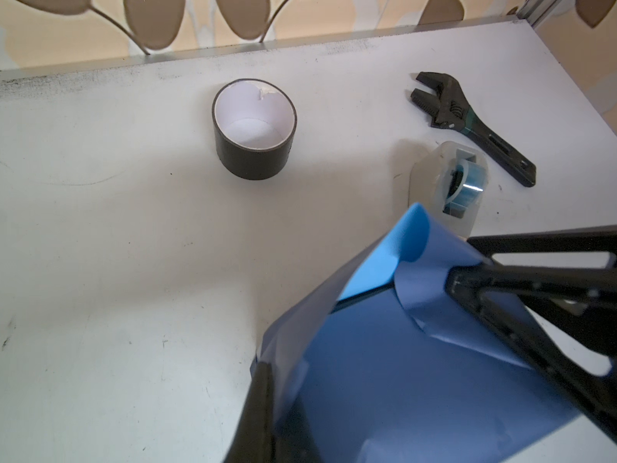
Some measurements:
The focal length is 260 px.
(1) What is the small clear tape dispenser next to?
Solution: It is next to the adjustable wrench.
(2) Tell me the sideways offset of the black tape roll at [254, 129] relative to the end effector. [millimeters]
Solution: Left 21 millimeters
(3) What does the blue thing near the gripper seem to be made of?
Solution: Paper or thin plastic sheet
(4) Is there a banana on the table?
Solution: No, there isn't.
